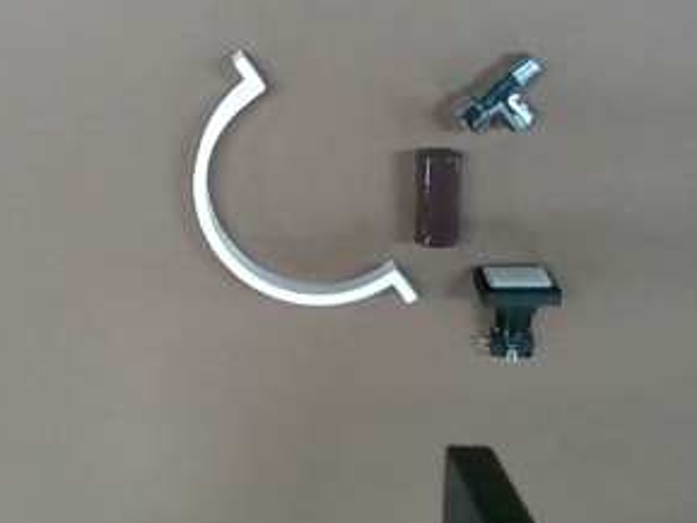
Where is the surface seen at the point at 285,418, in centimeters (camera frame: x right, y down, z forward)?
(-4.6, 11.0, 68.1)

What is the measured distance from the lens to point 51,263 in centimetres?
63.0

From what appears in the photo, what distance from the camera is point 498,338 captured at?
2.163 feet

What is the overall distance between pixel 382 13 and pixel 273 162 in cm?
12.1

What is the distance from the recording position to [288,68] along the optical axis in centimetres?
60.1

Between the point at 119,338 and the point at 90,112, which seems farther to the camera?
the point at 119,338

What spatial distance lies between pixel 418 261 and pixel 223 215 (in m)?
0.136

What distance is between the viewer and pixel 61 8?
1.888 feet

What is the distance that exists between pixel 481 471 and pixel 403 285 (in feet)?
1.589

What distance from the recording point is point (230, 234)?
63.4 cm

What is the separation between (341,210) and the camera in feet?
2.084

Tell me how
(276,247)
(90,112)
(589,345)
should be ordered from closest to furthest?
(90,112), (276,247), (589,345)

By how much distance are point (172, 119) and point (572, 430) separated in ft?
1.169

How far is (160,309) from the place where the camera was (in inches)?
25.47

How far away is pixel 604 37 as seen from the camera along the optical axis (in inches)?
24.12

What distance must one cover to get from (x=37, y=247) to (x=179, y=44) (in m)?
0.172

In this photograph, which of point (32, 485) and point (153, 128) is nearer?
point (153, 128)

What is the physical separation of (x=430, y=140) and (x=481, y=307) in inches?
4.83

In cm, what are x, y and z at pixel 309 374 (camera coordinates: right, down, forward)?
(-2.9, 7.8, 67.1)

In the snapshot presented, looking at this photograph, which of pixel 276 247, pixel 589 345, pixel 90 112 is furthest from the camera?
pixel 589 345

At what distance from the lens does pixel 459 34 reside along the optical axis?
60.4 centimetres

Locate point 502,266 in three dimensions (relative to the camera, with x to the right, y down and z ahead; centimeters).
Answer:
(10.2, 0.1, 65.6)

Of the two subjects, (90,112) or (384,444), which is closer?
(90,112)
